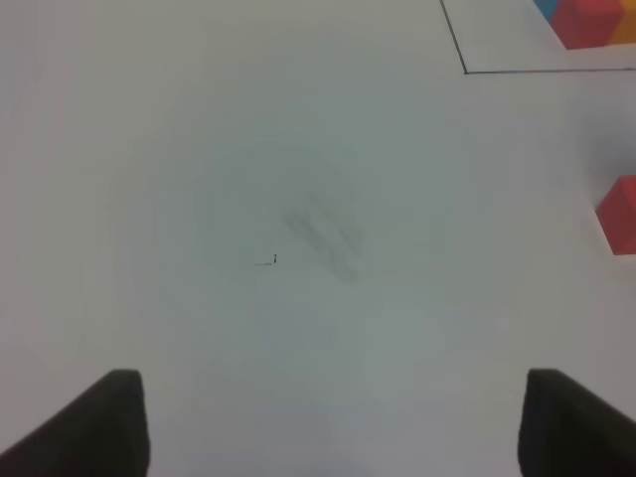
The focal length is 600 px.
camera depth of the surface at <429, 118>: 48.1 cm
viewer distance to the red cube at <621, 213>: 41.7 cm
the surface at <553, 223> z-depth: 42.8 cm
real distance the red cube at <621, 213> to the surface at <613, 316>: 7.5 cm
range the surface at <251, 167> to the surface at <553, 223>: 21.8 cm
true distance the surface at <288, 186> to the surface at <461, 299>: 14.4 cm
the surface at <251, 167> z-depth: 44.4 cm
